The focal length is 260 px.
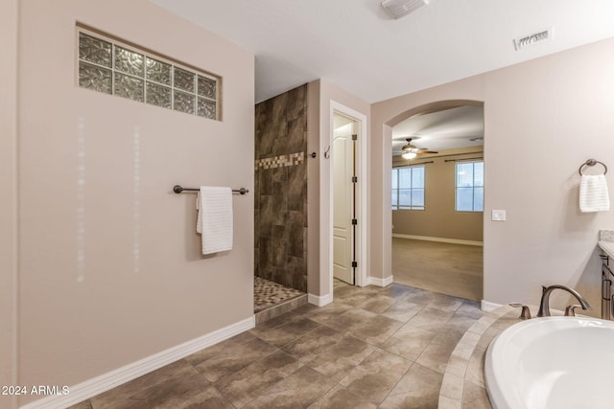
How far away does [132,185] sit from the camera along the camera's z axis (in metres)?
1.80

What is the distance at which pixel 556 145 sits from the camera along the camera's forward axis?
99.7 inches

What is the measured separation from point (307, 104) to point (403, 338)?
2687 mm

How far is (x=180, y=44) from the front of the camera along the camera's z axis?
2033mm

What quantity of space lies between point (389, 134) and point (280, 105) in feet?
5.37

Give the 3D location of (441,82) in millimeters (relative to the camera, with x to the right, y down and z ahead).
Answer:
(1613, -1458, 3146)

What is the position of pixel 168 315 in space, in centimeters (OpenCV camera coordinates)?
(-104, 84, 198)

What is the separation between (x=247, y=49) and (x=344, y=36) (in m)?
0.90

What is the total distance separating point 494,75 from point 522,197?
1351mm

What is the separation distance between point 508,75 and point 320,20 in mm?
2131

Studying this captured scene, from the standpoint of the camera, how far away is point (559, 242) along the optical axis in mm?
2516

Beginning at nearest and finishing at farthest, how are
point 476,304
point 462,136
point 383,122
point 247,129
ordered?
point 247,129 → point 476,304 → point 383,122 → point 462,136

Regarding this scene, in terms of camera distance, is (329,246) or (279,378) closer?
(279,378)

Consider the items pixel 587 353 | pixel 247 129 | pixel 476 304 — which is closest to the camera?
pixel 587 353

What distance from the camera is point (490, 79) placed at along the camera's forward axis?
287 centimetres

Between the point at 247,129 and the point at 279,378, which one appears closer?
the point at 279,378

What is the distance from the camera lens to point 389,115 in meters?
3.68

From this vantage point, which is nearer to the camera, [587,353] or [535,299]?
[587,353]

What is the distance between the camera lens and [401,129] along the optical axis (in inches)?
221

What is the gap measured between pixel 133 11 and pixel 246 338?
2640 mm

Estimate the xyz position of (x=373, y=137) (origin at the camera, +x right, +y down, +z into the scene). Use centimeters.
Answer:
(98, -98, 385)

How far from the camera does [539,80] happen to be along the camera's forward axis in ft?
8.54

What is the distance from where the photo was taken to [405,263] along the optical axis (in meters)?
5.11
